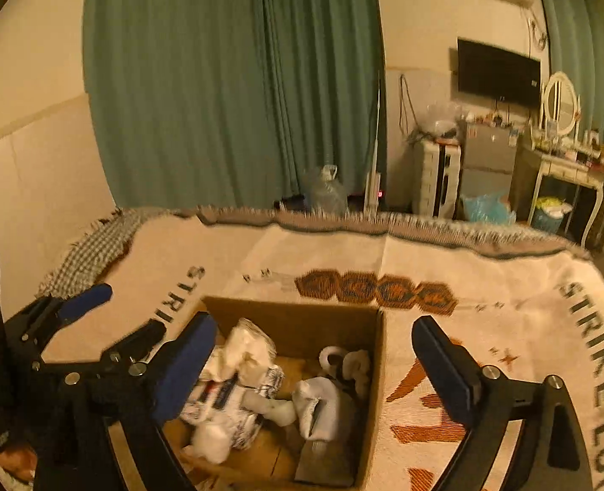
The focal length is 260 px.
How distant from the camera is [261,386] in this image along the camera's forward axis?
0.251 m

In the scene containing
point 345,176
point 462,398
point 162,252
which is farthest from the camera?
point 345,176

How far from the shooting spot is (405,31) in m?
1.324

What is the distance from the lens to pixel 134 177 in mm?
918

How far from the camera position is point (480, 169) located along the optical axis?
1.355 metres

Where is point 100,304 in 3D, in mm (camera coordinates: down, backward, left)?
(53, -179, 181)

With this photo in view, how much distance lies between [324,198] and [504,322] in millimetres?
1458

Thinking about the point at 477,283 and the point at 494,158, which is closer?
the point at 477,283

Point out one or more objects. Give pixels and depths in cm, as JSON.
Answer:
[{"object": "cardboard box", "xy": [290, 318], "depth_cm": 28.3}]

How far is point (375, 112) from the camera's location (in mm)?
1802

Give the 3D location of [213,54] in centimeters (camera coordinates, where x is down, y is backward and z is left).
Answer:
(-112.1, -117.7, 53.8)

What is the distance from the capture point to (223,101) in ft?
4.497

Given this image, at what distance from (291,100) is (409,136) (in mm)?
996

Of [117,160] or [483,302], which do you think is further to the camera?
[117,160]

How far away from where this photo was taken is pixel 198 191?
132.7cm

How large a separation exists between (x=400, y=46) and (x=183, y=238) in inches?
76.67

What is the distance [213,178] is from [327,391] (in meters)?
1.419

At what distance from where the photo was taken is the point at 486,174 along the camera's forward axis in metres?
1.354
